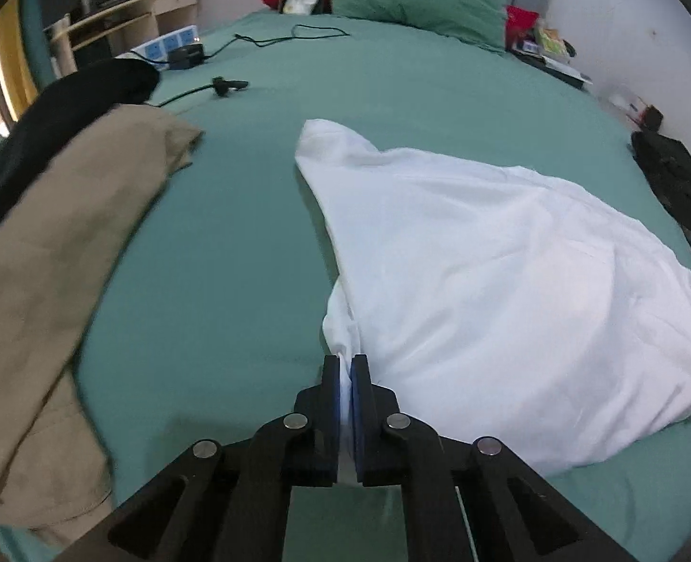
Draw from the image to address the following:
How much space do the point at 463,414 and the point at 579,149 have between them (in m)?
0.462

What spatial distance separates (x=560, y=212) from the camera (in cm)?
19.7

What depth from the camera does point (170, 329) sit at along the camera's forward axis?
131mm

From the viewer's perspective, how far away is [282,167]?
0.666 ft

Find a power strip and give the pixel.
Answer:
(175,46)

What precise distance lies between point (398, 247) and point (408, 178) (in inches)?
2.37

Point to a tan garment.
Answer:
[62, 280]

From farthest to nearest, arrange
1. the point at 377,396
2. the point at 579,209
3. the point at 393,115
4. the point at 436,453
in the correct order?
the point at 393,115, the point at 579,209, the point at 377,396, the point at 436,453

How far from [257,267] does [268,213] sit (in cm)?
4.1

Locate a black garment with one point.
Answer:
(56, 122)

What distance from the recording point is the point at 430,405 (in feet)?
0.390

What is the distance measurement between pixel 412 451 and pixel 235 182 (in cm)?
19.5

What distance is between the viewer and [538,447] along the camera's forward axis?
0.107 m

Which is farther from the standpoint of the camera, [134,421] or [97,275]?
[97,275]

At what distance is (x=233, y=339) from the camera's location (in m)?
0.133

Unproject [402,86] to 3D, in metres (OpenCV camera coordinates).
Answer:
(0.075, -0.253, 0.319)

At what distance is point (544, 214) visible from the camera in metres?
0.192

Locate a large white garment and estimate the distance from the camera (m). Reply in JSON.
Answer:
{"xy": [513, 280], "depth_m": 0.158}

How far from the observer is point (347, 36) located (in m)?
0.497

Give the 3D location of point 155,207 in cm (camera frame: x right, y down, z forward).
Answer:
(-13.7, -5.4, 17.5)

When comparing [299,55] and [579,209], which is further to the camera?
[299,55]

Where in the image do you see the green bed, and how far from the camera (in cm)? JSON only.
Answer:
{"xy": [233, 270], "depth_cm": 15.3}
